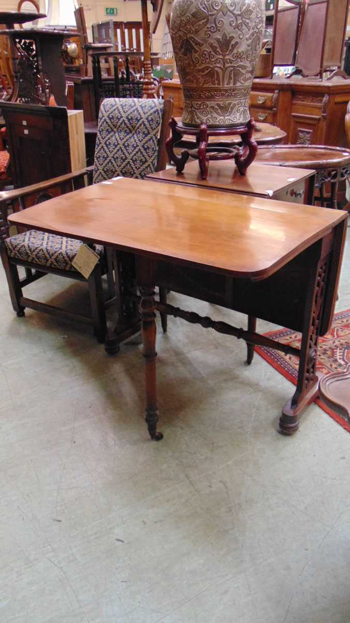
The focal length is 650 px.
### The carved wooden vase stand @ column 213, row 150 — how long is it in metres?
0.34

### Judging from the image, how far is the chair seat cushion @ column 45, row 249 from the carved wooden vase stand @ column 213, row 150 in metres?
0.82

